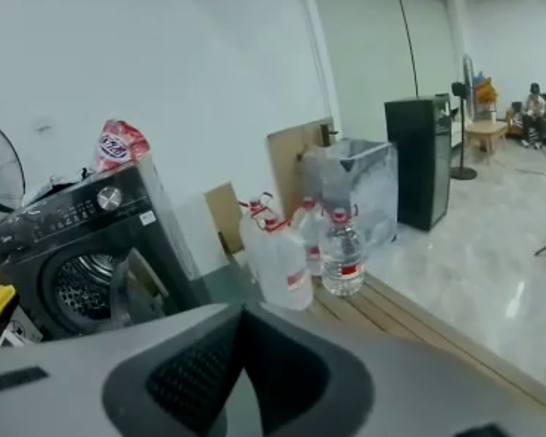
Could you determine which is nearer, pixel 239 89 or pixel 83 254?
pixel 83 254

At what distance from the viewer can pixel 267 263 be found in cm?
107.4

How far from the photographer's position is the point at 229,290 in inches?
53.46

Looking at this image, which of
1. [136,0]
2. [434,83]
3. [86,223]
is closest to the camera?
[86,223]

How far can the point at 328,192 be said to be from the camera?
1447 mm

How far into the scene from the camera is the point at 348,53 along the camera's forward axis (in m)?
1.81

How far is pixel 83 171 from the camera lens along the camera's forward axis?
2.364 ft

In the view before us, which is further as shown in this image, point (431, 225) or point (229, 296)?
point (431, 225)

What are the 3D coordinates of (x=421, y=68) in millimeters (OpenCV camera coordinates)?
(2147, -1997, 2463)

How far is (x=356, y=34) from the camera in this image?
5.886ft

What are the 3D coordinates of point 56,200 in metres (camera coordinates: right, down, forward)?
(-0.597, -0.037, 0.448)

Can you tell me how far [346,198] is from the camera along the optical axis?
4.473 ft

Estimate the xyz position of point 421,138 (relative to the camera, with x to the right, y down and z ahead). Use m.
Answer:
(1.115, -0.563, 1.463)

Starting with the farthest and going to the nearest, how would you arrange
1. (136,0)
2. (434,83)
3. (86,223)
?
(434,83), (136,0), (86,223)

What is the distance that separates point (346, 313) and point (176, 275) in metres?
0.92

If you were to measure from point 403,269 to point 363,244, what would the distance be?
1.683 feet

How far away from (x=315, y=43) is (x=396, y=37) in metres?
1.57

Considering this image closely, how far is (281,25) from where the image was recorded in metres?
1.30

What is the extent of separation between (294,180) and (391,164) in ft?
2.37

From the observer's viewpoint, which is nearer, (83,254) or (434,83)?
(83,254)

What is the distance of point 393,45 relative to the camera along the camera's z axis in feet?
6.84

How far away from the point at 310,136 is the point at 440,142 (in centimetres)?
99.7

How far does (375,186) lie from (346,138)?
0.68m
